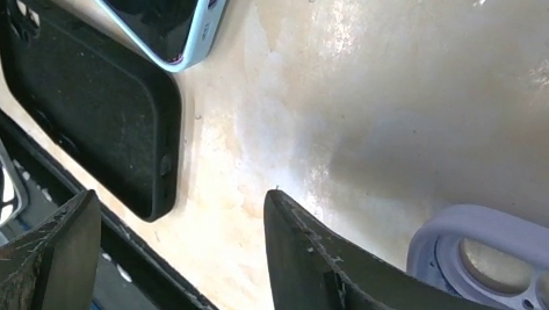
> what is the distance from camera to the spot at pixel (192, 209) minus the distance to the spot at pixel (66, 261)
From the viewpoint, the spot at pixel (192, 209) is farther than the spot at pixel (66, 261) by approximately 4.4 in.
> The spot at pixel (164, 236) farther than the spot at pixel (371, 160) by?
The additional distance from the camera to the spot at pixel (164, 236), beyond the spot at pixel (371, 160), is 3.9 in.
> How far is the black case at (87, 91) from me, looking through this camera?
From the look of it, the black case at (87, 91) is 9.0 in from the camera.
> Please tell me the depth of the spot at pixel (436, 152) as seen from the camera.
The photo places the spot at pixel (436, 152) at a depth of 5.0 in.
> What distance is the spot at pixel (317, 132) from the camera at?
In camera coordinates, the spot at pixel (317, 132) has a depth of 5.9 in.
